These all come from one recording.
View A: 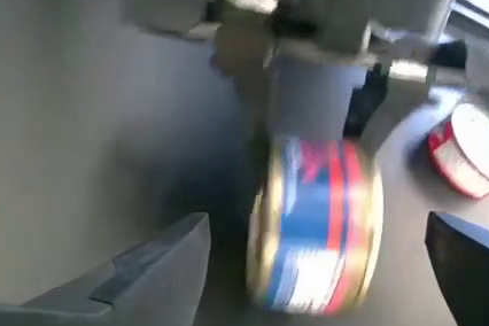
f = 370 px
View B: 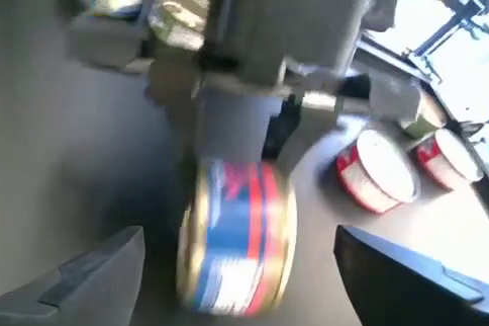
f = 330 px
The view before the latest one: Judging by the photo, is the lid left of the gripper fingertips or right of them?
right
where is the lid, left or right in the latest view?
right
